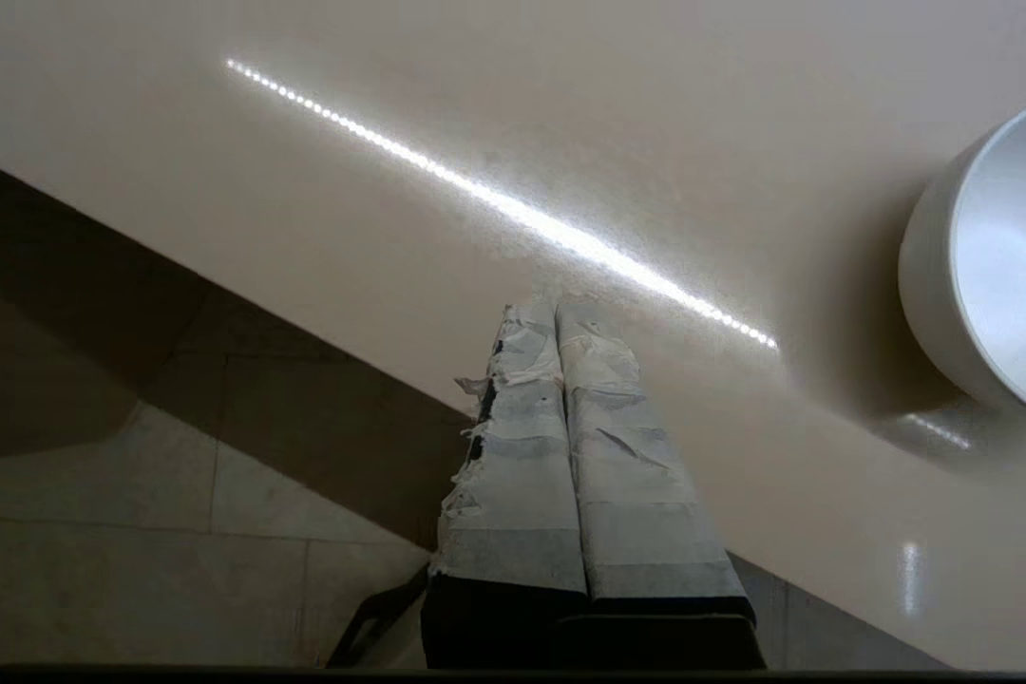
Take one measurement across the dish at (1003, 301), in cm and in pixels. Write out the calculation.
Actual size ~ 9.1 cm
Endpoints: (1003, 123), (1003, 408)
Size in the image = 408 - 123 = 285 px
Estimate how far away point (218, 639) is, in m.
1.119
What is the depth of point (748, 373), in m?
0.255
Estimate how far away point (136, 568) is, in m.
1.126
